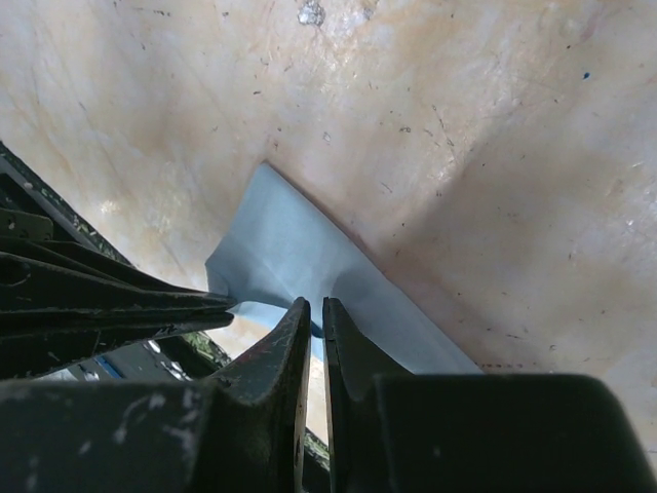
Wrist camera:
Prompt: What's the depth to the light blue cloth at <309, 258>?
Response: 159 mm

Prompt: From the camera's point of view, is pixel <508, 295> or pixel <272, 376> farther away?
Response: Pixel <508, 295>

Prompt: I want to know how far pixel <81, 337> is from the camera.
Response: 127 mm

Prompt: Does pixel <100, 378> appear closer to the camera than pixel <391, 50> in this picture? Write 1 for yes and 0 for no.
Response: 0

